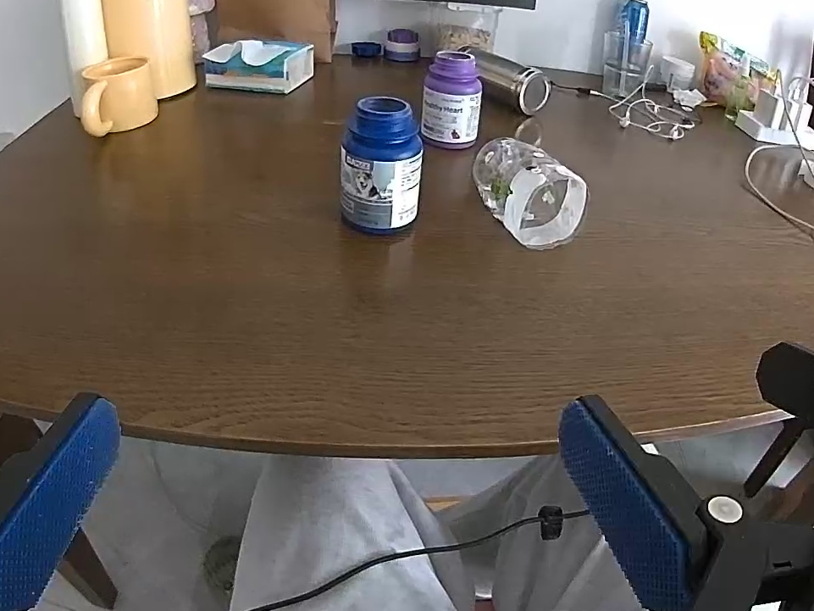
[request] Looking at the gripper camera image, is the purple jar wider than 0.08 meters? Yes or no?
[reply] No
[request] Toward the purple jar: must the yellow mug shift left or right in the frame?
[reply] Right
